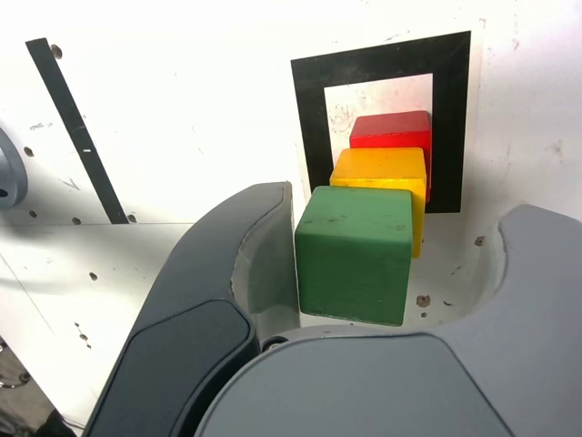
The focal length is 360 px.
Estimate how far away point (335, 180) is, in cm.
15.8
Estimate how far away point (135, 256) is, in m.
0.333
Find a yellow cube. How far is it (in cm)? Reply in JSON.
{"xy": [395, 167], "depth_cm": 15.8}
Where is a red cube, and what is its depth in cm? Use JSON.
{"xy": [403, 129], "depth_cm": 18.0}
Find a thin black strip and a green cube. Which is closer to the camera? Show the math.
Thin black strip: pixel (39, 49), depth ≈ 25.1 cm
Green cube: pixel (348, 243), depth ≈ 11.8 cm
Compare the depths: 11.8 < 25.1
Answer: green cube
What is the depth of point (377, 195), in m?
0.142
